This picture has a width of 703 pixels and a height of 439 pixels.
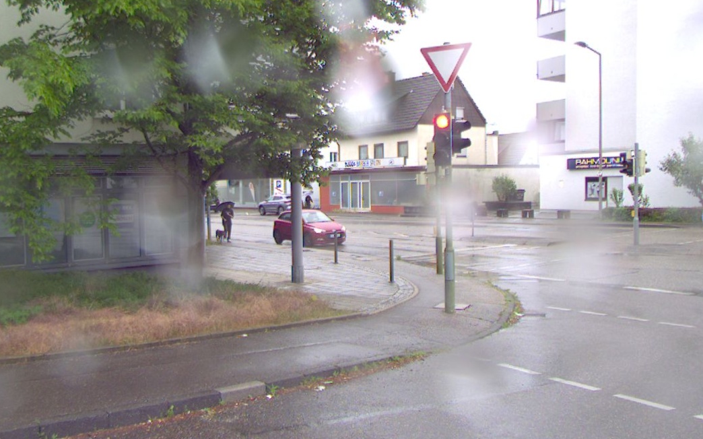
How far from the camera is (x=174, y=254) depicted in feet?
42.8

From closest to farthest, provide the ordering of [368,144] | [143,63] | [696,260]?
[143,63], [696,260], [368,144]

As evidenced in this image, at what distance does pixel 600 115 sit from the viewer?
4327 centimetres

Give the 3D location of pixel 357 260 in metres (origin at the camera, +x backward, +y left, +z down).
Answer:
(-19.13, -0.13, 1.14)

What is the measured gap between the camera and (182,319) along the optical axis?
24.5ft

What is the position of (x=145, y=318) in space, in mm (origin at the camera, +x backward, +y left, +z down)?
(-7180, 2295, 1071)

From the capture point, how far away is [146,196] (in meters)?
13.0

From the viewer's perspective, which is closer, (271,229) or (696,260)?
(696,260)

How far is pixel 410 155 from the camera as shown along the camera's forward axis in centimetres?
5210

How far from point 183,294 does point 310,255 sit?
40.4ft

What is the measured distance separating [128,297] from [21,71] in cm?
332

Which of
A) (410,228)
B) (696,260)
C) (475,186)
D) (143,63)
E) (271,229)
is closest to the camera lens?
(143,63)

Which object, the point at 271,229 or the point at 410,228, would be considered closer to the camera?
the point at 271,229

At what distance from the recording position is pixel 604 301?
41.7 ft

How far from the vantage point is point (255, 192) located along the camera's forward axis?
64.4m

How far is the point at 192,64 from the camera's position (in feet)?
26.2

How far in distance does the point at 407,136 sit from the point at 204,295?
4471 cm

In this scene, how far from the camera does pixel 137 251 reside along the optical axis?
12.6 m

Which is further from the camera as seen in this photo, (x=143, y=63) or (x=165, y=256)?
(x=165, y=256)

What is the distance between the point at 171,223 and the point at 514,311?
21.9ft

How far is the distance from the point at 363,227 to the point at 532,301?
2218 centimetres

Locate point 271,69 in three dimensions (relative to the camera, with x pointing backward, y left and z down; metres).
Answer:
(-9.01, 1.11, -1.98)

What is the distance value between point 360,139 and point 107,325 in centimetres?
4998
